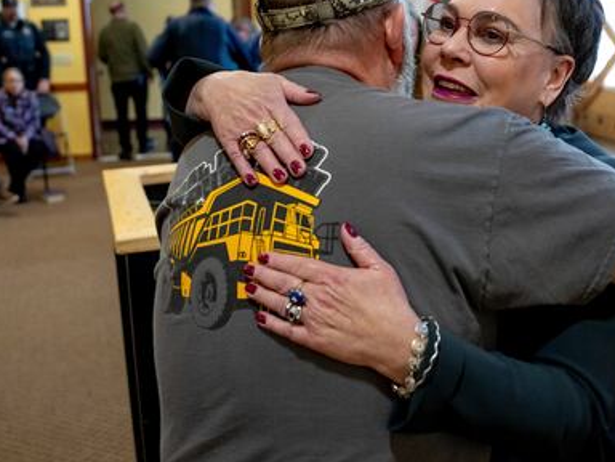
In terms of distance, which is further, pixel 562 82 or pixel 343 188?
pixel 562 82

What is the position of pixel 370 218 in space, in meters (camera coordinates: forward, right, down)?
(0.84, 0.06, -0.01)

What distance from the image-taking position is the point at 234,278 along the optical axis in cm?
90

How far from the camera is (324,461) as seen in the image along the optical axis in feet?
2.85

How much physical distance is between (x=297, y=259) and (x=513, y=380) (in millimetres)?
255

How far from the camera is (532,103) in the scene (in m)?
1.21

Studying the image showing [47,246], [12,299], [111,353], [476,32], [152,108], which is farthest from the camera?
[152,108]

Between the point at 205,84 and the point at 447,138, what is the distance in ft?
1.32

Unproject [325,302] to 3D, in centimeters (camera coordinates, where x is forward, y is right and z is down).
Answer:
(84, 2, 7)

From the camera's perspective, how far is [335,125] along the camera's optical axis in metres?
0.89

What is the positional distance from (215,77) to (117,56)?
26.7ft

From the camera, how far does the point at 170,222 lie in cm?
106

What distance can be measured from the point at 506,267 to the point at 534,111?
45 cm

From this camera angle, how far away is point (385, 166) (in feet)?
2.75

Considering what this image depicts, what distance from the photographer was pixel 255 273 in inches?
34.3

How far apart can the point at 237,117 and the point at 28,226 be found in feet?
19.0

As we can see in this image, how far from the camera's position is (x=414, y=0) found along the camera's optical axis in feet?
3.91

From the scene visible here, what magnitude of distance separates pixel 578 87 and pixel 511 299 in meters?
0.50

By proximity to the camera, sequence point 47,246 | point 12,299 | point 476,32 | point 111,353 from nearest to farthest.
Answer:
point 476,32
point 111,353
point 12,299
point 47,246

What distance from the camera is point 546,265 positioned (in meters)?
0.83

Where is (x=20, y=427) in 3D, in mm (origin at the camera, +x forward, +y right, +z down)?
(3301, -1074, 734)

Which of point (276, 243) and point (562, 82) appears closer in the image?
point (276, 243)
